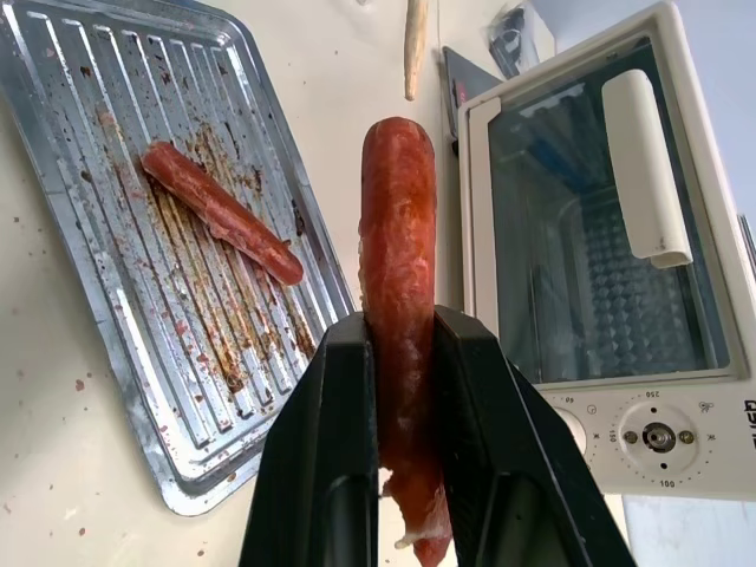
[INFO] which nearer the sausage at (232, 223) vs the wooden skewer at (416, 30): the wooden skewer
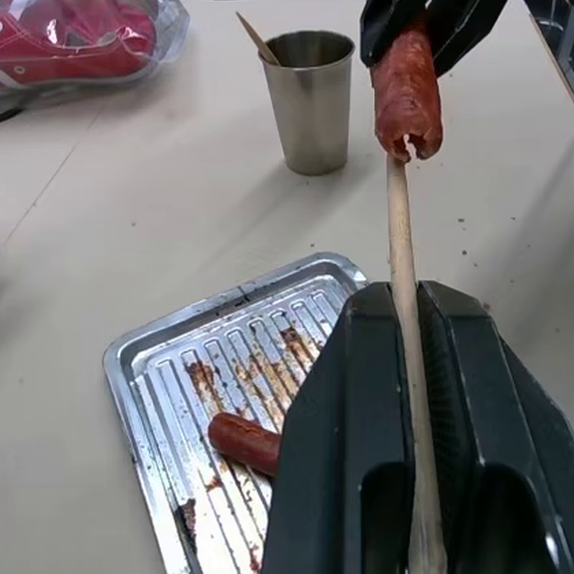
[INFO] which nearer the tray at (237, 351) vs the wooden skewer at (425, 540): the wooden skewer
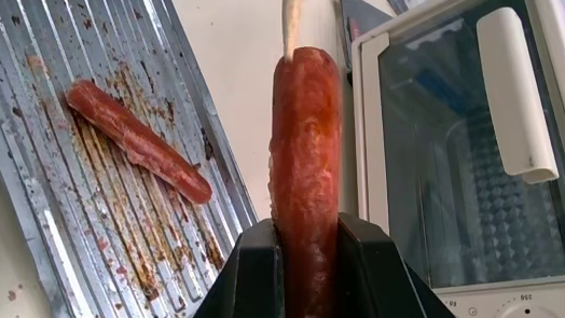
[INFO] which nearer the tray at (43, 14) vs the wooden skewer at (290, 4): the wooden skewer
